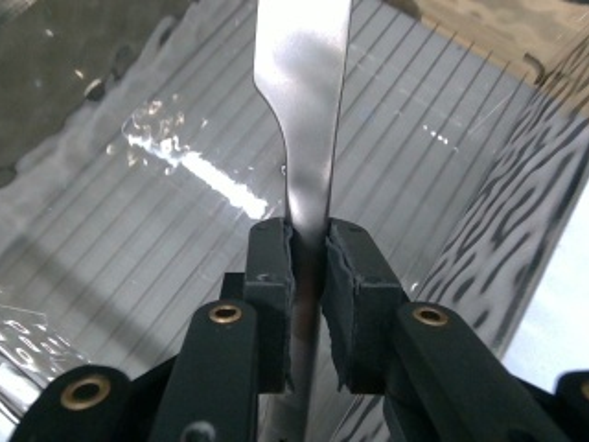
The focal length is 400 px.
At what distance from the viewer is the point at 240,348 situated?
0.060 m

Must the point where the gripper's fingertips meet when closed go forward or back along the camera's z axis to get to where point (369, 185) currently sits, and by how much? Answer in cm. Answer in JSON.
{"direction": "forward", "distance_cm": 6.7}

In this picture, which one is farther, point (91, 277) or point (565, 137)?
point (91, 277)

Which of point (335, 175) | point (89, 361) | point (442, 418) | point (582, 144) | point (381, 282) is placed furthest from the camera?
point (335, 175)

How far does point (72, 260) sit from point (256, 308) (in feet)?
0.390

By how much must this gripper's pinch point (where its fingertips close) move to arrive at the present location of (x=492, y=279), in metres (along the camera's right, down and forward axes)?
(0.055, 0.010, 0.004)

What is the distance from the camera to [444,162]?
18.6 cm

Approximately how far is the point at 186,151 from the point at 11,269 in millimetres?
87

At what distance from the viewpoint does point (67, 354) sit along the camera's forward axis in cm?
14.6

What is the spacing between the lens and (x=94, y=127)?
168 millimetres

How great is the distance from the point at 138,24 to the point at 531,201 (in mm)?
163

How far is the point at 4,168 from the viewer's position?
0.158 meters

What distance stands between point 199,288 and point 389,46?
15.1 centimetres

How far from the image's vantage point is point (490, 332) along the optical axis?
0.330ft

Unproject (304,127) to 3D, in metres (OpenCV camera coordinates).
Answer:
(0.002, -0.022, 0.093)

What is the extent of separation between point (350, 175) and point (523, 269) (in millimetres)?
89

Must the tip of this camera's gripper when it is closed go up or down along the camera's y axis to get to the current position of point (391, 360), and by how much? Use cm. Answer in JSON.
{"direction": "down", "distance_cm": 1.9}

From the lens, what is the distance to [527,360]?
16.1cm

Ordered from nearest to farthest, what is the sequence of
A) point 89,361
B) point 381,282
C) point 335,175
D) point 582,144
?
point 381,282, point 582,144, point 89,361, point 335,175

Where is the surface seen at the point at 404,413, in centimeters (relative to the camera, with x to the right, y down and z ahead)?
(1.8, 3.2, 6.8)

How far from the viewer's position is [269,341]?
0.244ft

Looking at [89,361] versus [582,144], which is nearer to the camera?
[582,144]

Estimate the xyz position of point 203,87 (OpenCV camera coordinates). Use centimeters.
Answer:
(-4.3, -6.3, 18.6)

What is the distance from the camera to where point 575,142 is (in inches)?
4.82

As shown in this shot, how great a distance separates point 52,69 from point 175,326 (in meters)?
0.110

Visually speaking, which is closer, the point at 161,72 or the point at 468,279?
the point at 468,279

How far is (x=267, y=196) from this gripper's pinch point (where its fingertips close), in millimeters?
63
